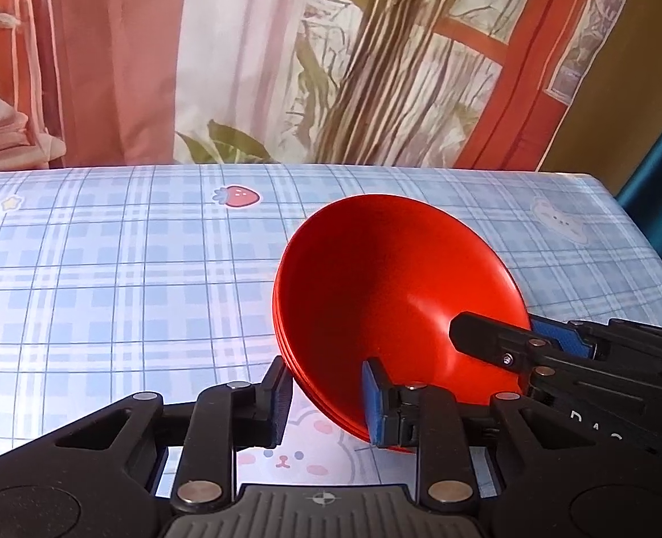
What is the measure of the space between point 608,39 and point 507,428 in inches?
18.34

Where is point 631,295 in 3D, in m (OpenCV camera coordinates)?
(0.289, 0.026, 0.335)

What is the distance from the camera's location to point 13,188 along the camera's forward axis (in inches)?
9.77

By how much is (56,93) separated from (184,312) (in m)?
0.267

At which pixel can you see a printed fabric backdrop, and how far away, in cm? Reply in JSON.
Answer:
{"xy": [333, 23], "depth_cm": 31.7}

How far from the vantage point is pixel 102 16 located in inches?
10.47

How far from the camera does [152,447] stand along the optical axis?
77mm

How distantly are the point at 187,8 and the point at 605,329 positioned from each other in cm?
35.9

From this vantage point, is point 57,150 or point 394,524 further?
point 57,150

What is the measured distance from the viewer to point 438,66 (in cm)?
35.8

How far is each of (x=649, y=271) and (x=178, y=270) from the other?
0.455 m

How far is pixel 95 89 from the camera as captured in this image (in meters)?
0.320

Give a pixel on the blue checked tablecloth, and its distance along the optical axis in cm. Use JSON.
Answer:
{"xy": [77, 280], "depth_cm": 21.5}

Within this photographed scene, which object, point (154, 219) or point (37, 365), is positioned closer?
point (37, 365)

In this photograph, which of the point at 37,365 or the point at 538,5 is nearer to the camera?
the point at 37,365

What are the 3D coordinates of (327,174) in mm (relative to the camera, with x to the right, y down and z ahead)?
(-2, -76, 341)

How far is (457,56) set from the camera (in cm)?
35.1

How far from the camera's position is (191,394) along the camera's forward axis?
194 mm

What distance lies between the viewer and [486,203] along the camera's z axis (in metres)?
0.365
